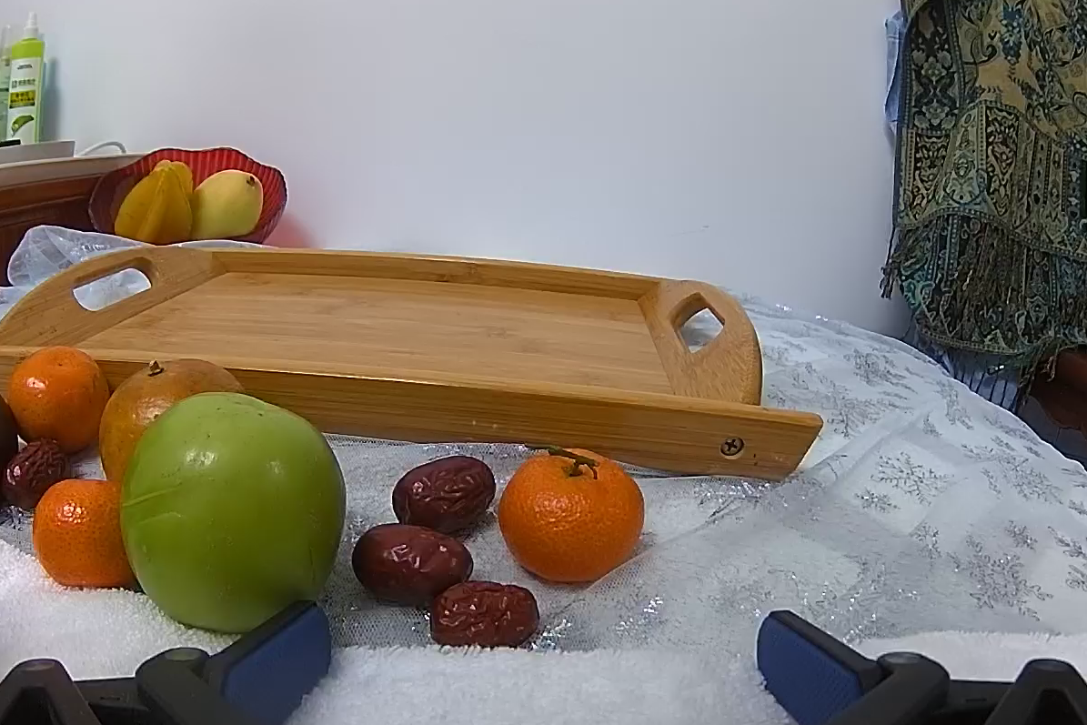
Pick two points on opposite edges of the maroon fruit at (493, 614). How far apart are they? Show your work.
Physical size ≈ 2.5 cm
Endpoints: (431, 614), (538, 614)
Size in pixels = 538 - 431 = 107 px
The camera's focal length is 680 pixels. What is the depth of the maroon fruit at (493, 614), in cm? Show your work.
Depth = focal length * physical size / size in pixels = 680 * 2.5 / 107 = 15.9 cm
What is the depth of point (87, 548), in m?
0.15
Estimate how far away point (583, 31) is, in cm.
66.5
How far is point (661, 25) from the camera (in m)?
0.66
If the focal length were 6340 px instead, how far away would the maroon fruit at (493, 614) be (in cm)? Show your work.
Depth = focal length * physical size / size in pixels = 6340 * 2.5 / 107 = 148.1 cm
